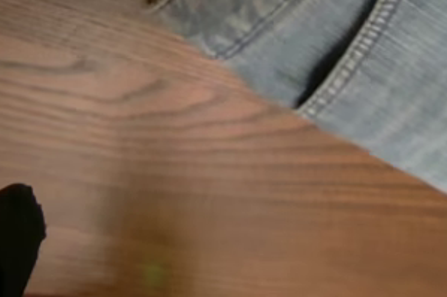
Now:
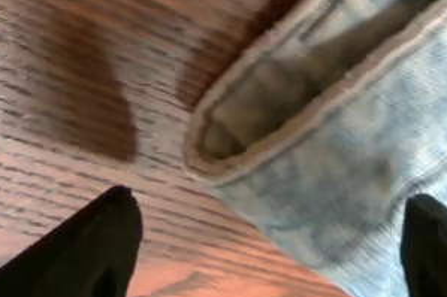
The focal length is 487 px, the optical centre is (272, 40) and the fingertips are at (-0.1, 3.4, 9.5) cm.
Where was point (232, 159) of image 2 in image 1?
[157, 0]
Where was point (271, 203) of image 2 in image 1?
[178, 20]
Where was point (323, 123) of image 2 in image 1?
out of view
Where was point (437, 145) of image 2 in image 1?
out of view
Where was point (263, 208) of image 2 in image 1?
[176, 23]
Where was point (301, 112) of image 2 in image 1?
out of view
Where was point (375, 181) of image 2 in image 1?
[234, 14]
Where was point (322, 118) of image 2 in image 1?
out of view
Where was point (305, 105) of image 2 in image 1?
out of view
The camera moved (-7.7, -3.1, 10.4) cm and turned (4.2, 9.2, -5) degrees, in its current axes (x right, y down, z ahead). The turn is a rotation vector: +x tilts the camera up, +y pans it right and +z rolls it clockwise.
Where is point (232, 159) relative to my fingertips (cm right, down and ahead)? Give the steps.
Match in image 1: (157, 0)
Lens distortion: small
With the camera's turn undone = (157, 0) rotated by (-4.2, -9.2, 5) degrees = (74, 21)
Shift in x = 74 − 232 = -158 px
Pixels from centre = 74 − 272 = -198 px
Depth = (focal length × move right − pixels from centre × move ahead) / shift = (487 × (-7.7) − (-198) × 10.4) / (-158) = (-3749.9 − (-2059.2)) / (-158) = -1690.7 / (-158) = 10.7 cm
Right of the camera = (x − centre x) × depth / focal length = (232 − 272) × 10.7 / 487 = -0.9 cm
Down from the camera = (y − centre y) × depth / focal length = (159 − 40) × 10.7 / 487 = 2.6 cm
From the fingertips = (right, down, depth) − fingertips = (-0.9, 2.6, 10.7) − (-0.1, 3.4, 9.5) = (-0.8, -0.8, 1.2) cm
Between the fingers? maybe
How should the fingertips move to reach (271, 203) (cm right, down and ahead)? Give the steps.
Match in image 1: (178, 20)
Lens distortion: small
With the camera's turn undone = (178, 20) rotated by (-4.2, -9.2, 5) degrees = (94, 44)
Shift in x = 94 − 271 = -177 px
Pixels from centre = 94 − 272 = -178 px
Depth = (focal length × move right − pixels from centre × move ahead) / shift = (487 × (-7.7) − (-178) × 10.4) / (-177) = (-3749.9 − (-1851.2)) / (-177) = -1898.7 / (-177) = 10.7 cm
Right of the camera = (x − centre x) × depth / focal length = (271 − 272) × 10.7 / 487 = 0.0 cm
Down from the camera = (y − centre y) × depth / focal length = (203 − 40) × 10.7 / 487 = 3.6 cm
From the fingertips = (right, down, depth) − fingertips = (0.0, 3.6, 10.7) − (-0.1, 3.4, 9.5) = (0.1, 0.2, 1.2) cm
Between the fingers? maybe
